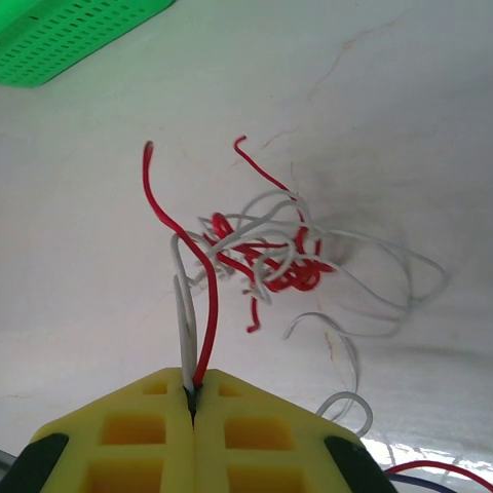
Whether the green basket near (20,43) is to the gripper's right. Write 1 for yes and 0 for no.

0

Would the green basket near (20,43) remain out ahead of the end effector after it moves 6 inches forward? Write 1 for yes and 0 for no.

1

